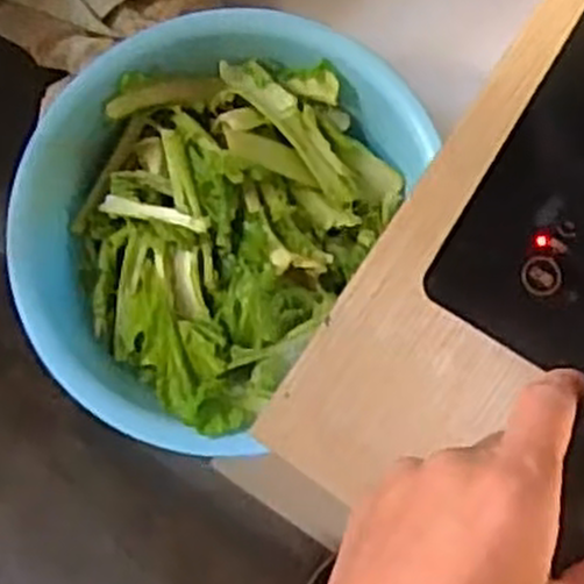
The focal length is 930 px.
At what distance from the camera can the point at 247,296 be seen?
0.690m

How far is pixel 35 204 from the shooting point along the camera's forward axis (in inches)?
27.54

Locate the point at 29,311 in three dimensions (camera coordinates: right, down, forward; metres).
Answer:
(-0.188, 0.012, 0.687)

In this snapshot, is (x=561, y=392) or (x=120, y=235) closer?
(x=561, y=392)

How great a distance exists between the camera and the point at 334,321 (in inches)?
18.97

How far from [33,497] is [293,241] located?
0.779 metres

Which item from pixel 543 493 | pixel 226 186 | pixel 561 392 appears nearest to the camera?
pixel 543 493

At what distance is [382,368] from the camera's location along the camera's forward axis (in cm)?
47.7

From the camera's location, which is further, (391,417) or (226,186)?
(226,186)

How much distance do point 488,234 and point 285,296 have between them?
28.6 cm

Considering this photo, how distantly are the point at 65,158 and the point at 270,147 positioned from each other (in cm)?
15.5

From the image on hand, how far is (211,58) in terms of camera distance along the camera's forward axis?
2.368 feet

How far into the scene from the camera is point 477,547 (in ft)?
0.923

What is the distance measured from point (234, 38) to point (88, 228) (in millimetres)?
187

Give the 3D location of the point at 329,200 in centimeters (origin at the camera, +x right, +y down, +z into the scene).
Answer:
(2.9, -7.1, 71.5)

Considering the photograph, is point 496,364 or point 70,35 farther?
point 70,35

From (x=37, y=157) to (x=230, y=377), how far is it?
21.6cm

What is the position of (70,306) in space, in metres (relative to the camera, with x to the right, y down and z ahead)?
(-0.167, 0.009, 0.719)

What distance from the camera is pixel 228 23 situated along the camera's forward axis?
2.303ft

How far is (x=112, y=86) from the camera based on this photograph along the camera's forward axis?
709 millimetres

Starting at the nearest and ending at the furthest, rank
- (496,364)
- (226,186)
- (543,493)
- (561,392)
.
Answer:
1. (543,493)
2. (561,392)
3. (496,364)
4. (226,186)

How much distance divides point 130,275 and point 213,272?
6.7 cm

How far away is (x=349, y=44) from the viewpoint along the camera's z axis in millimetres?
693
